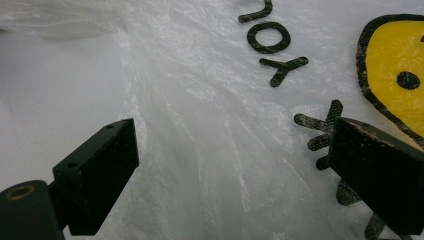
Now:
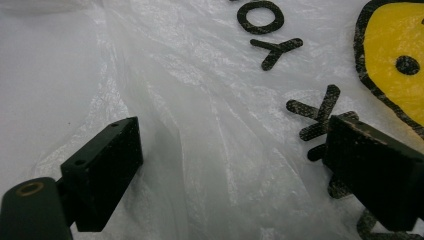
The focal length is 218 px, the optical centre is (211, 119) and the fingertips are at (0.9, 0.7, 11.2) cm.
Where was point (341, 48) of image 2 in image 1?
[344, 65]
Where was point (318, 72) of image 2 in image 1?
[323, 88]
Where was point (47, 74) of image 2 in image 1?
[77, 92]
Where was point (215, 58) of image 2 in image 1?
[227, 76]
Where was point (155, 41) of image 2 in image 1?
[173, 62]
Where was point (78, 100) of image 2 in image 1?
[105, 115]
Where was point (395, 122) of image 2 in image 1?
[397, 134]
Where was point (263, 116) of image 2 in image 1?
[272, 129]
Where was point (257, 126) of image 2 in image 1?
[267, 138]
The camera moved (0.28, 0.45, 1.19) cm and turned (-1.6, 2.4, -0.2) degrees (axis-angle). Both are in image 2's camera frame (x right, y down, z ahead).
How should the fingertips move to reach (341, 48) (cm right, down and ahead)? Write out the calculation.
Same point in image 1: (344, 65)
Lens distortion: small
With the camera's turn undone = (344, 65) rotated by (1.6, -2.4, 0.2) degrees = (333, 60)
Shift in y = 60 - 48 = 12 px
Pixels from centre = 60 - 119 = -59 px
Depth = (focal length * move down - pixels from centre * move ahead) / shift = (218 * 0.45 - (-59) * 1.19) / 12 = (98.1 - (-70.21)) / 12 = 168.31 / 12 = 14.0 cm
Right of the camera = (x - centre x) * depth / focal length = (341 - 211) * 14.0 / 218 = 8.3 cm
Down from the camera = (y - centre y) * depth / focal length = (48 - 119) * 14.0 / 218 = -4.6 cm
From the fingertips = (right, down, depth) - fingertips = (8.3, -4.6, 14.0) - (0.9, 0.7, 11.2) = (7.4, -5.3, 2.8) cm
Between the fingers? no
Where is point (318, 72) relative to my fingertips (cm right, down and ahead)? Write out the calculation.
Same point in image 1: (323, 88)
Lens distortion: small
With the camera's turn undone = (323, 88) rotated by (1.6, -2.4, 0.2) degrees = (312, 83)
Shift in y = 83 - 72 = 11 px
Pixels from centre = 83 - 119 = -36 px
Depth = (focal length * move down - pixels from centre * move ahead) / shift = (218 * 0.45 - (-36) * 1.19) / 11 = (98.1 - (-42.84)) / 11 = 140.94 / 11 = 12.8 cm
Right of the camera = (x - centre x) * depth / focal length = (318 - 211) * 12.8 / 218 = 6.3 cm
Down from the camera = (y - centre y) * depth / focal length = (72 - 119) * 12.8 / 218 = -2.8 cm
From the fingertips = (right, down, depth) - fingertips = (6.3, -2.8, 12.8) - (0.9, 0.7, 11.2) = (5.4, -3.5, 1.6) cm
Between the fingers? no
